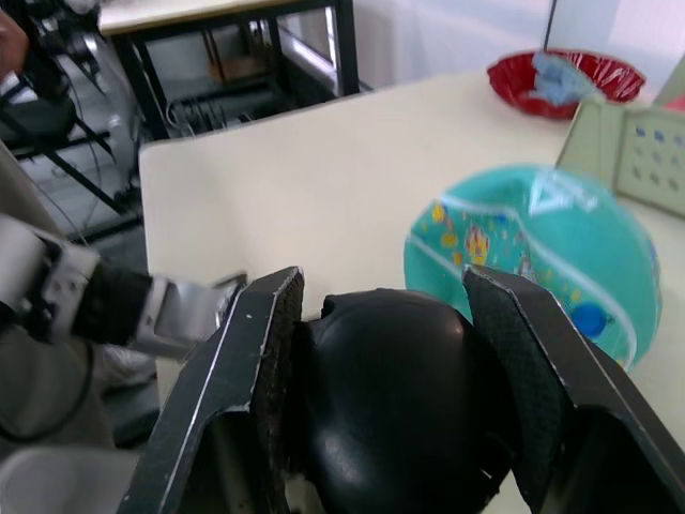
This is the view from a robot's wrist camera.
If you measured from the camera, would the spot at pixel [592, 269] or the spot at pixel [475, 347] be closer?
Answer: The spot at pixel [475, 347]
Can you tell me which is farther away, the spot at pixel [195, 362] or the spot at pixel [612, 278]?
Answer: The spot at pixel [612, 278]
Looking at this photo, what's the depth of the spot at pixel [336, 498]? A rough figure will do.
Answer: ~65 mm
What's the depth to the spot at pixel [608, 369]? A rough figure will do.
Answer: ~61 mm
